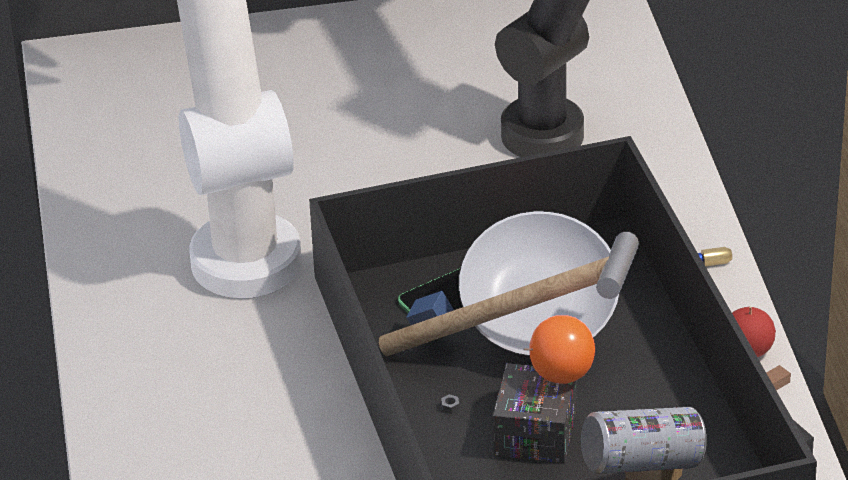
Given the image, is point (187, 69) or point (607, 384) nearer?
point (607, 384)

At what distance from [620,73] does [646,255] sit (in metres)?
0.383

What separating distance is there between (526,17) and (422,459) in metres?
0.727

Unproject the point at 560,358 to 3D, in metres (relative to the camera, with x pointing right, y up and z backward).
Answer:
(0.150, -0.130, -3.167)

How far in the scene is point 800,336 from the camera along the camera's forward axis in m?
4.682

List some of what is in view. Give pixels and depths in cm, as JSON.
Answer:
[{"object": "nut", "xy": [450, 404], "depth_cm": 327.0}, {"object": "bowl", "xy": [530, 261], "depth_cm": 338.2}]

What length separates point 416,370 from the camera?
3333mm

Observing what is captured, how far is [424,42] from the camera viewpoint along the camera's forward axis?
12.638 ft

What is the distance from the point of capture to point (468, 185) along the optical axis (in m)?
3.444

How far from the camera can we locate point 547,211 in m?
3.503

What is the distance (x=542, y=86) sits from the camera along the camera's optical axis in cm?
359.0

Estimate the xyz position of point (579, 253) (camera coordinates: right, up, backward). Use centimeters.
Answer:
(18.2, -1.6, -337.2)

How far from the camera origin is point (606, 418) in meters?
3.064

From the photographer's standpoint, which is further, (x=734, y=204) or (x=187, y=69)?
(x=734, y=204)

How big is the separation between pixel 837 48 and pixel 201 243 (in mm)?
2130

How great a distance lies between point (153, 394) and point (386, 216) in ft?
1.172

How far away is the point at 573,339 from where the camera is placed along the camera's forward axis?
10.397 ft

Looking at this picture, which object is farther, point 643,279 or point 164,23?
point 164,23
